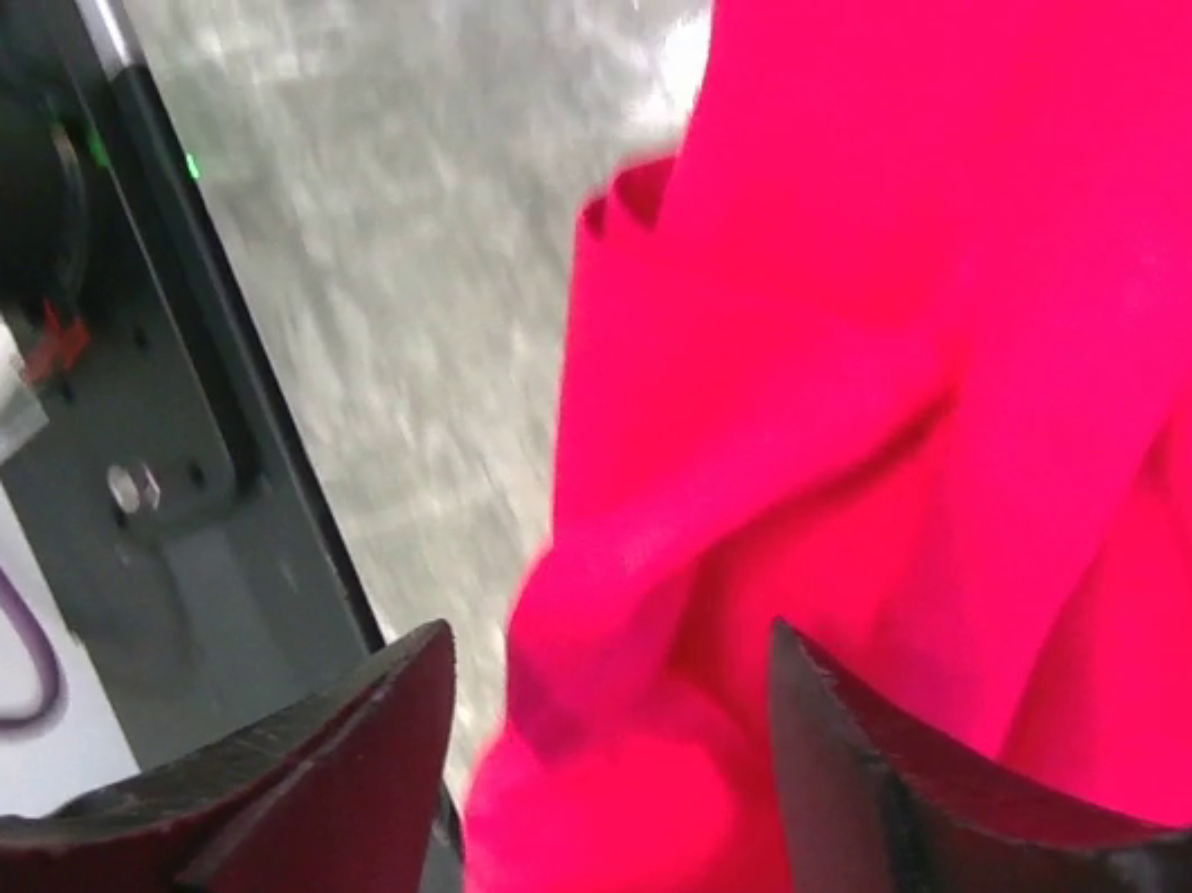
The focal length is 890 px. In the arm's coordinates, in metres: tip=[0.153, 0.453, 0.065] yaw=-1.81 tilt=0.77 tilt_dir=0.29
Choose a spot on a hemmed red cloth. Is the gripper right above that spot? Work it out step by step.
Hemmed red cloth: at (952, 370)
Spot straight below the gripper: (656, 613)
Error right in the picture ≈ 0.048 m
Error up in the picture ≈ 0.046 m
Picture right, in the arm's axes = (cos(yaw), sin(yaw)) = (cos(-1.81), sin(-1.81)) = (-0.237, -0.972)
Picture up, in the arm's axes = (-sin(yaw), cos(yaw)) = (0.972, -0.237)
Move = error right × picture right + error up × picture up = 0.048 × (-0.237, -0.972) + 0.046 × (0.972, -0.237) = (0.033, -0.058) m
New position = tip + move = (0.153, 0.453) + (0.033, -0.058) = (0.186, 0.395) m
Length of the move = √(0.033² + (-0.058)²) = 0.067 m
Lined up (within 0.02 m)? 0.067 ≥ 0.02, so no
